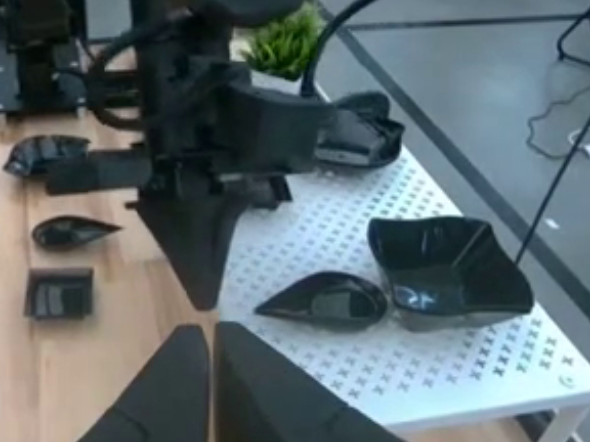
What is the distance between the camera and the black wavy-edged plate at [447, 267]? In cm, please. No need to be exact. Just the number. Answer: 47
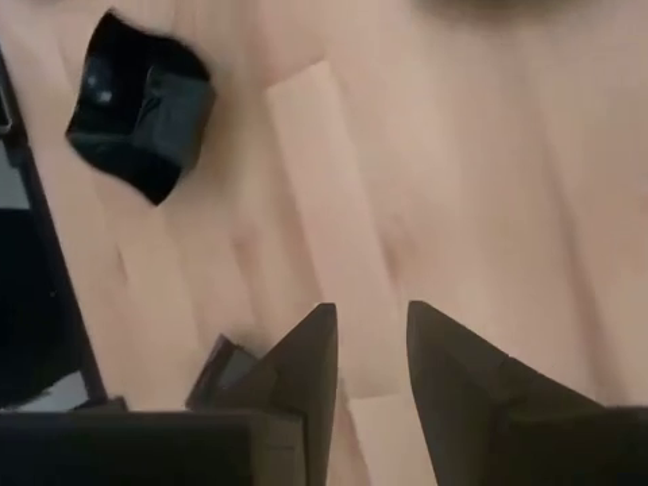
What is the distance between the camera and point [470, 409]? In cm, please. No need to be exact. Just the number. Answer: 7
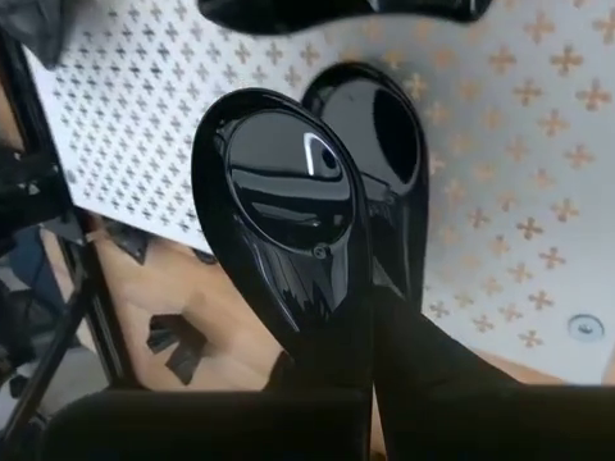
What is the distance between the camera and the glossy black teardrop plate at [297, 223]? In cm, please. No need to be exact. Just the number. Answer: 13
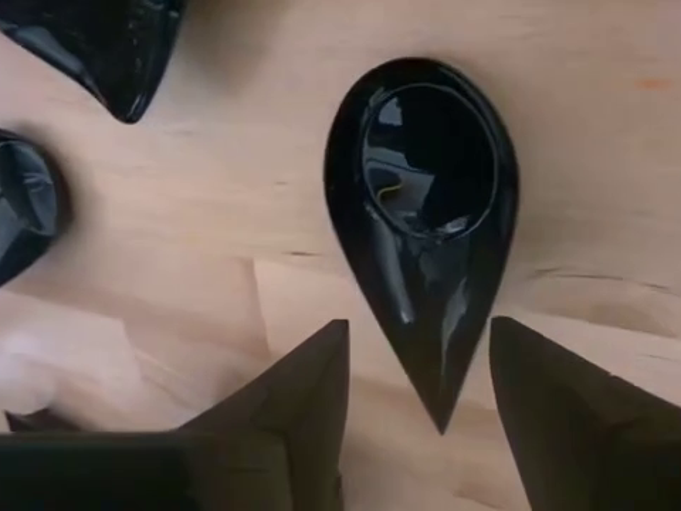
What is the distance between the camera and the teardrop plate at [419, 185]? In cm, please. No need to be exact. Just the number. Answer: 12
